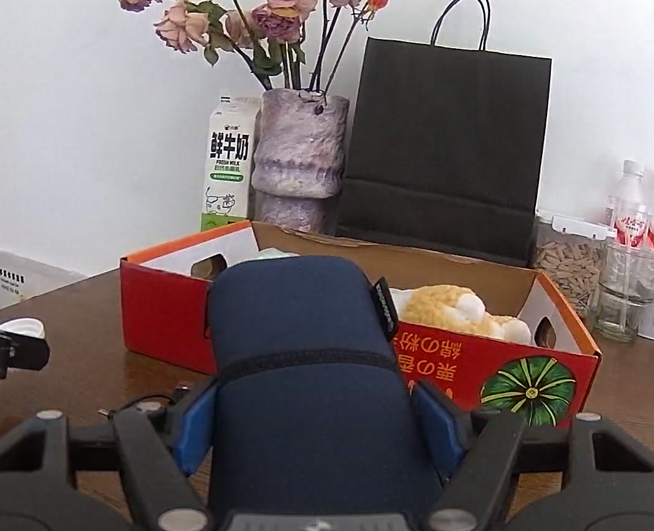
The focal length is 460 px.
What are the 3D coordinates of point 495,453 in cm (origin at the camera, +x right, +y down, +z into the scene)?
(3.0, 3.3, 7.3)

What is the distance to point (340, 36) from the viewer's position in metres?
0.648

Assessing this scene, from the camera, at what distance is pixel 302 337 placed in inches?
5.05

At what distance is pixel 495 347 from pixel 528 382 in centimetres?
3.1

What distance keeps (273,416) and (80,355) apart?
0.253m

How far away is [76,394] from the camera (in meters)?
0.251

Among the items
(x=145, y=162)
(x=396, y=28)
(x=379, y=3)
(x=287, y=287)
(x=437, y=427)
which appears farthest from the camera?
(x=145, y=162)

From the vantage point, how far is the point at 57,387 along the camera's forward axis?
0.253 metres

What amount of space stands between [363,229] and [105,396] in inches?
15.95

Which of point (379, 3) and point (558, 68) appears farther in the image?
point (558, 68)

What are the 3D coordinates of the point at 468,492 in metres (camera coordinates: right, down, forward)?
(0.022, 0.034, 0.061)

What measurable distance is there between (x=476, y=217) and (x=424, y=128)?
0.129 metres

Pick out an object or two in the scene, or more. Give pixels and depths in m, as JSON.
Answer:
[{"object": "box", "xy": [442, 363], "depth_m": 0.251}, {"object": "yellow plush toy", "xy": [442, 310], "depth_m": 0.260}, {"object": "navy blue zip case", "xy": [306, 387], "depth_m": 0.115}]

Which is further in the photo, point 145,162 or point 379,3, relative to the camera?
point 145,162

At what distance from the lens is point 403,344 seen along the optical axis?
25.5 cm

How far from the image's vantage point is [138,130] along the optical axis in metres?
0.804

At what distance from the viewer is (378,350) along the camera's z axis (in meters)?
0.129

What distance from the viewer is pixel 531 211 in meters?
0.516
